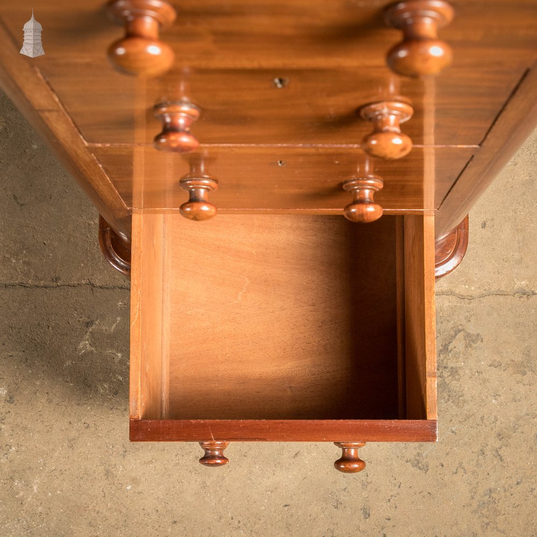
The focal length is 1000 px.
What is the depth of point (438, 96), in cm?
94.1
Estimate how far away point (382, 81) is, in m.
0.91
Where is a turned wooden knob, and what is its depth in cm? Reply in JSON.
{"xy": [387, 129], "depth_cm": 94.3}
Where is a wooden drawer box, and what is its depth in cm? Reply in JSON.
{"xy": [282, 329], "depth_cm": 154.0}
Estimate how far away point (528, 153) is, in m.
1.85
